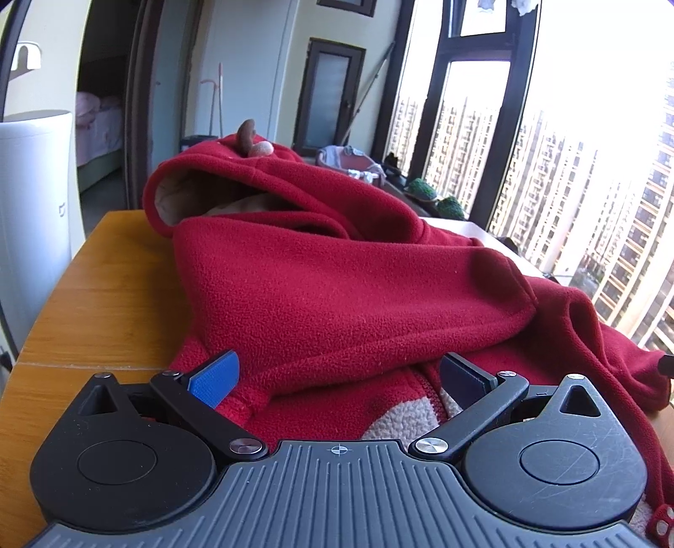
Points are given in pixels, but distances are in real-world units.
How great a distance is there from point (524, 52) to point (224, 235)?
145.2 centimetres

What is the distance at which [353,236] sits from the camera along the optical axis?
29.5cm

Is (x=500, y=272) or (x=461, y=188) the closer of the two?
(x=500, y=272)

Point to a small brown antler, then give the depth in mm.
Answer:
(247, 135), 296 mm

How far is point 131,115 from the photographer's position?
43.79 inches

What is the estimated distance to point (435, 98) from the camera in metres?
1.644

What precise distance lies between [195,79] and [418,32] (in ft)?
5.699

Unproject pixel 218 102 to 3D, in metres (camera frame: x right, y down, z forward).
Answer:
(-0.823, -1.226, 1.850)

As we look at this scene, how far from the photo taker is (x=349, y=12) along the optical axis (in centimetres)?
180.3

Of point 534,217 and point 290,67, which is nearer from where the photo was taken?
point 534,217

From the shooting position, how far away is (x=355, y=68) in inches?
82.29

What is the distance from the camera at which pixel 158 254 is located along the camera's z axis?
0.950ft

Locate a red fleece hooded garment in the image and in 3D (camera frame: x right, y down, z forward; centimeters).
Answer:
(337, 287), at (0.1, 0.6, 21.1)

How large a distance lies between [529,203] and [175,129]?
234.8cm

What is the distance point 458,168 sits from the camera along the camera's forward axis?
1.579 meters

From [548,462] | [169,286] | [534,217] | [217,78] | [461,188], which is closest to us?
[548,462]

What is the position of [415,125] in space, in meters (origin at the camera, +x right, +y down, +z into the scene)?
(0.554, -1.060, 1.970)

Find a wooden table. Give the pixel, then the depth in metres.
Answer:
(97,304), 0.210 metres

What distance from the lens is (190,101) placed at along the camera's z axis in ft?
6.254

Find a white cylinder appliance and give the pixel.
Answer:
[34, 219]

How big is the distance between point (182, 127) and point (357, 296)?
2438 mm
